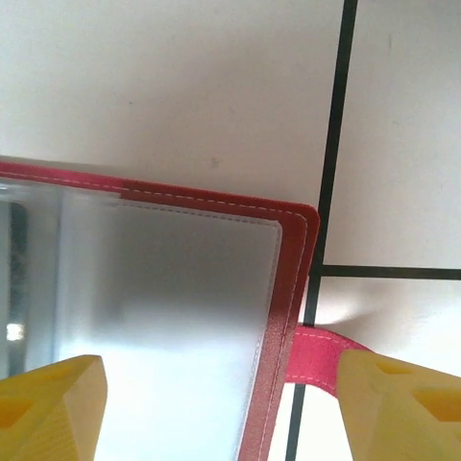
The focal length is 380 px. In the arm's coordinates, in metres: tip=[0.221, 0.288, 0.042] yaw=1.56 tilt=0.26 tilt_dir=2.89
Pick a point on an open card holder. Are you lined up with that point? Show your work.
Open card holder: pixel (292, 269)
Going straight down, the gripper lands at: (214, 323)
Gap right in the picture ≈ 0.025 m
Gap up in the picture ≈ 0.017 m
Picture right, in the arm's axes = (cos(yaw), sin(yaw)) = (cos(1.56), sin(1.56)) = (0.011, 1.000)
Picture up, in the arm's axes = (-sin(yaw), cos(yaw)) = (-1.000, 0.011)
Move = gap right × picture right + gap up × picture up = 0.025 × (0.011, 1.000) + 0.017 × (-1.000, 0.011) = (-0.017, 0.025) m
Goal = tip + move = (0.221, 0.288) + (-0.017, 0.025) = (0.204, 0.313) m
Distance to move = √((-0.017)² + 0.025²) = 0.030 m
Lined up (within 0.02 m)? 0.030 ≥ 0.02, so no
